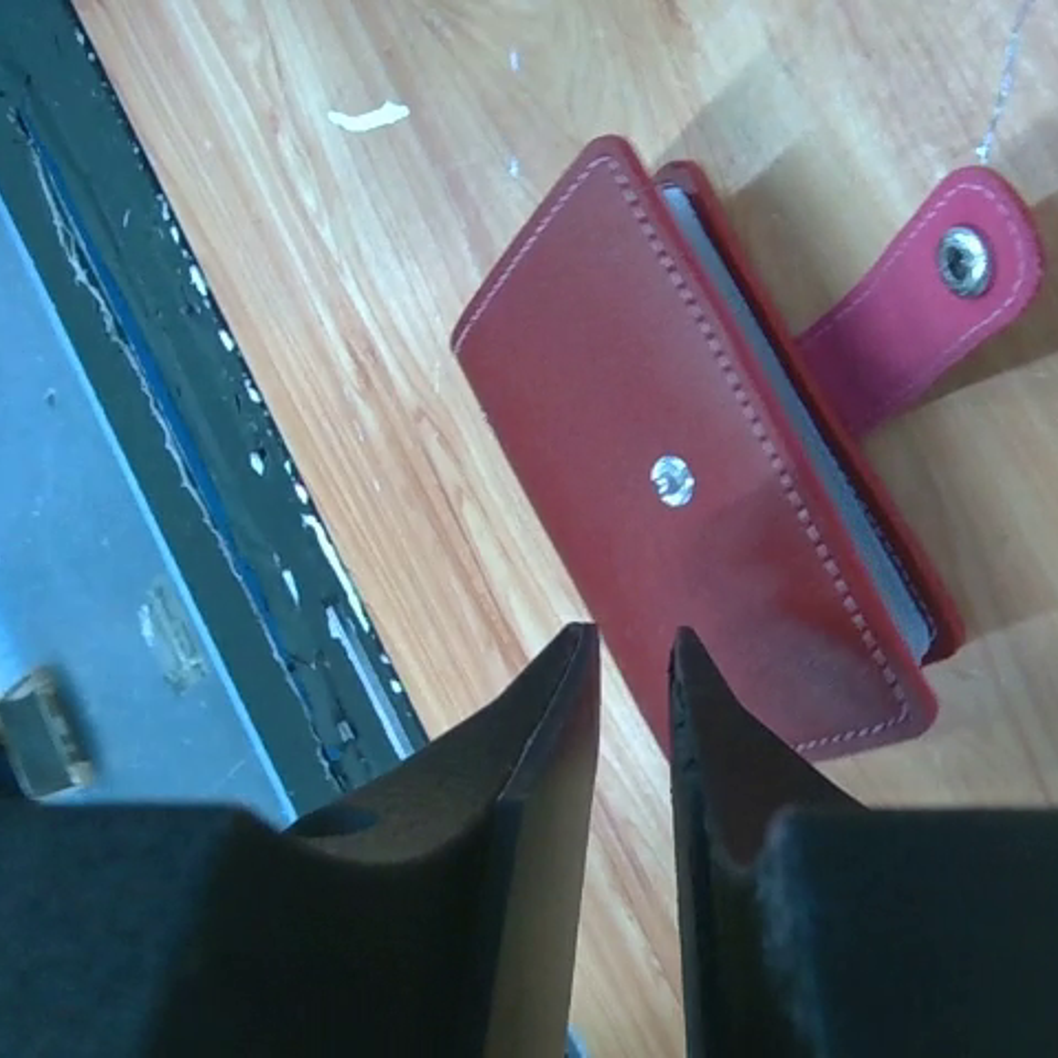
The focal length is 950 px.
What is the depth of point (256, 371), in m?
0.306
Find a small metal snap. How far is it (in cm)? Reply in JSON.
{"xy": [964, 247], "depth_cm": 12.7}
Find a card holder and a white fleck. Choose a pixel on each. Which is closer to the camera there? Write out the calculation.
Card holder: at (710, 501), depth: about 15.7 cm
White fleck: at (360, 122), depth: about 23.8 cm
Compare the depths: 15.7 < 23.8
Answer: card holder
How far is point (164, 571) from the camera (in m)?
0.403
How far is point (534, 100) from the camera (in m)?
0.197
